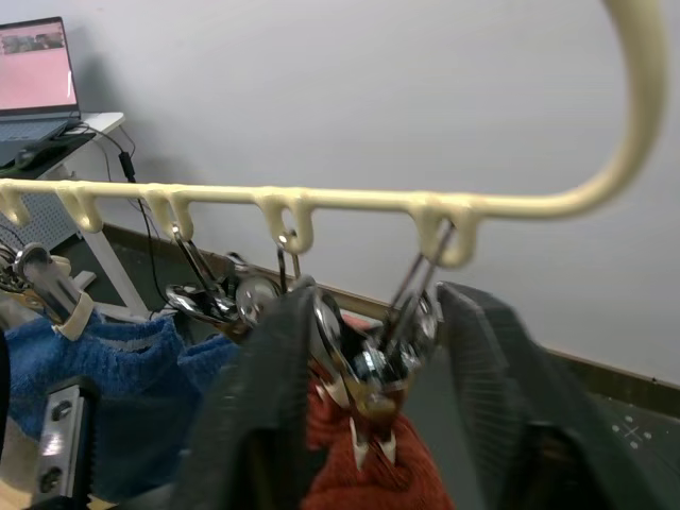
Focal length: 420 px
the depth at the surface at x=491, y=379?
Approximately 2.7 inches.
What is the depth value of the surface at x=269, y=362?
Approximately 2.8 inches.
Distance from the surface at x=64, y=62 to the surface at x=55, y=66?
Approximately 1.1 inches.
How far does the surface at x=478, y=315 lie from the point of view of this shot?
Approximately 3.2 inches.
